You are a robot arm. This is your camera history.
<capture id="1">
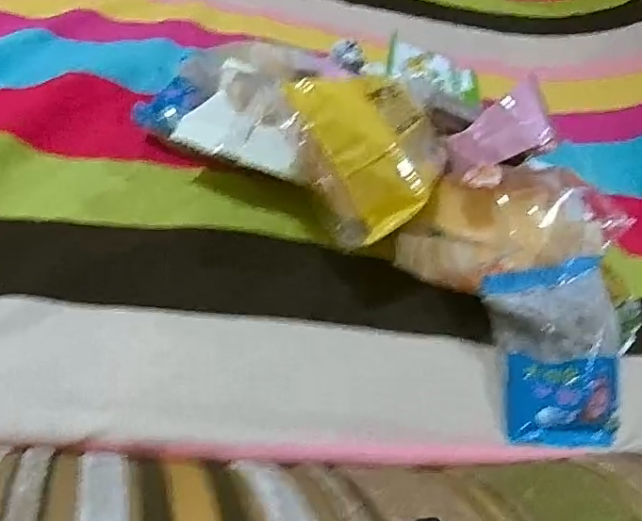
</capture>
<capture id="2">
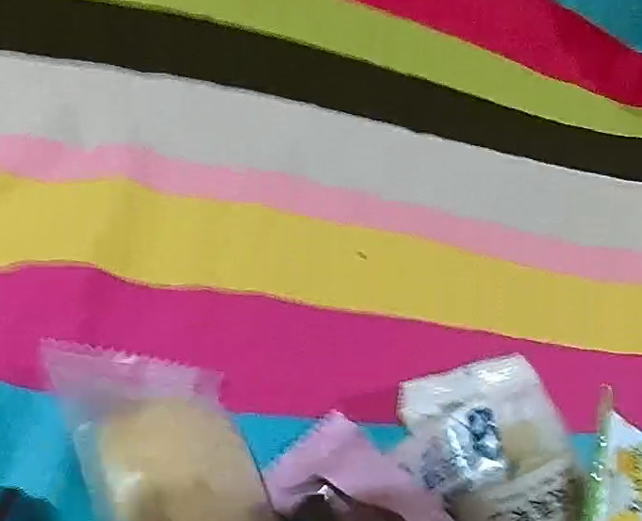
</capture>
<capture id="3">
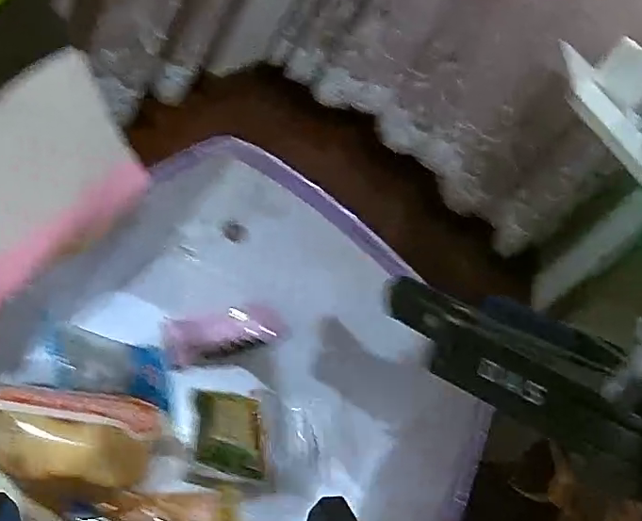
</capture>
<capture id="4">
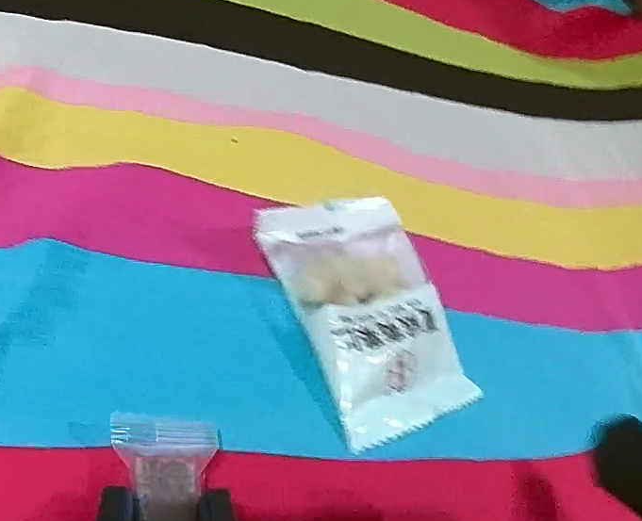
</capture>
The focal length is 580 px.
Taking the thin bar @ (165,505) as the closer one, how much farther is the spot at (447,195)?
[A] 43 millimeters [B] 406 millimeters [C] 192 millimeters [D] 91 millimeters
[C] 192 millimeters
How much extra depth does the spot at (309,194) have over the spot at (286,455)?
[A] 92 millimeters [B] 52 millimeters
[A] 92 millimeters
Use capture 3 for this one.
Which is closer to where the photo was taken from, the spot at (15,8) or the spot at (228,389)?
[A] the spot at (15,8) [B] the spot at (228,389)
[A] the spot at (15,8)
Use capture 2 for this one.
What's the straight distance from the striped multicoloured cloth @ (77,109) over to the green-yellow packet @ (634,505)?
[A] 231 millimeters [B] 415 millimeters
[A] 231 millimeters
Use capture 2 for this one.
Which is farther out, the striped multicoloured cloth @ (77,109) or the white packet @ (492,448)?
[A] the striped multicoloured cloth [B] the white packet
[A] the striped multicoloured cloth
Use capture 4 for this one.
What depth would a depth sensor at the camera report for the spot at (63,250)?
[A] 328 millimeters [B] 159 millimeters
[B] 159 millimeters
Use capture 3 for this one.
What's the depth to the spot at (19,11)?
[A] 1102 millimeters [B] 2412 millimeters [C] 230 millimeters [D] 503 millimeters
[C] 230 millimeters
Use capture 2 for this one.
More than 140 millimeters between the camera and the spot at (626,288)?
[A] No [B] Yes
[B] Yes
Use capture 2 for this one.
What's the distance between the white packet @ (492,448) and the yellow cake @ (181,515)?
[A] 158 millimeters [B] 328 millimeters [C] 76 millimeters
[C] 76 millimeters
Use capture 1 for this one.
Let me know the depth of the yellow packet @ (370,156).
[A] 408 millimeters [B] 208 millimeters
[B] 208 millimeters
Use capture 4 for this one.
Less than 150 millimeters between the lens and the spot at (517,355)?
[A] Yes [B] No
[B] No
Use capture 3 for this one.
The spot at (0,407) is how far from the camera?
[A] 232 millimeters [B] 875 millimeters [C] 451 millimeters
[A] 232 millimeters
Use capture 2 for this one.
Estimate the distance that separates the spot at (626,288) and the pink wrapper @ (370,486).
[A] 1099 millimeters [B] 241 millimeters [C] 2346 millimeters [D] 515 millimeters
[B] 241 millimeters
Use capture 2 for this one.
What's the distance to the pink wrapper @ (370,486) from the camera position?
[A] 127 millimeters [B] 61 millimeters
[A] 127 millimeters
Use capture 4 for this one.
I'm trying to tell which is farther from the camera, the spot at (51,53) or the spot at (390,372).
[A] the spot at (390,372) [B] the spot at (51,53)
[B] the spot at (51,53)
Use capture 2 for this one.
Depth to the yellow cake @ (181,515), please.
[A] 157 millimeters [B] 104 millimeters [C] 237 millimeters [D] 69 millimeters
[B] 104 millimeters
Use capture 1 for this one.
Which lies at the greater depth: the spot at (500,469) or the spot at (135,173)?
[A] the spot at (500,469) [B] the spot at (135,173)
[B] the spot at (135,173)
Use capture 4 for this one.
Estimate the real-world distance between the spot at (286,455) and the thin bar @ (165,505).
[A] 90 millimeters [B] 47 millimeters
[B] 47 millimeters
